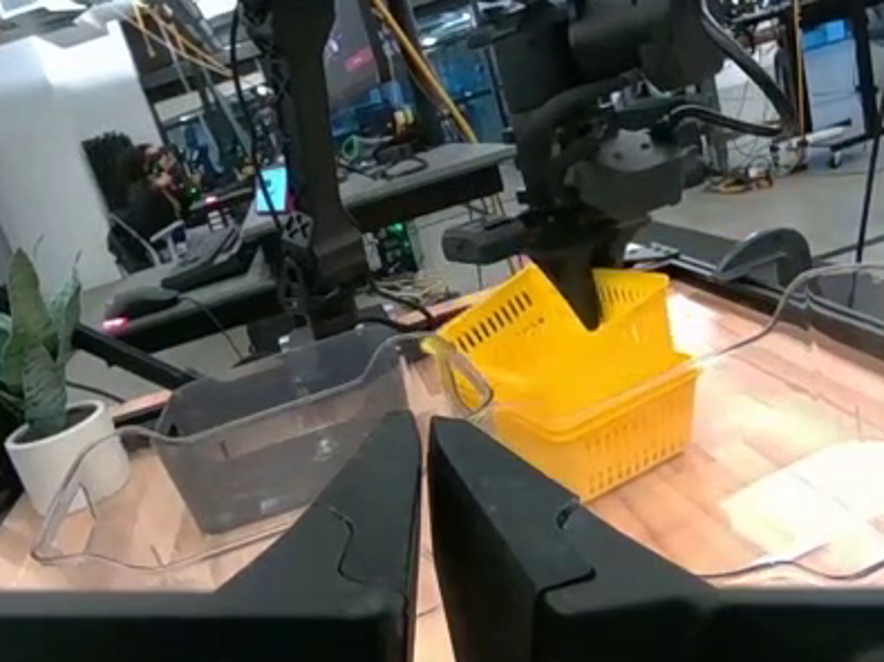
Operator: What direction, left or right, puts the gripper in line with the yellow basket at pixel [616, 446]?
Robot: Right
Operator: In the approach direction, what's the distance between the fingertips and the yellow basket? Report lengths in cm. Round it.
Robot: 29 centimetres
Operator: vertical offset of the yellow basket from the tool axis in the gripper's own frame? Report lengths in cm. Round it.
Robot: Down: 17 centimetres
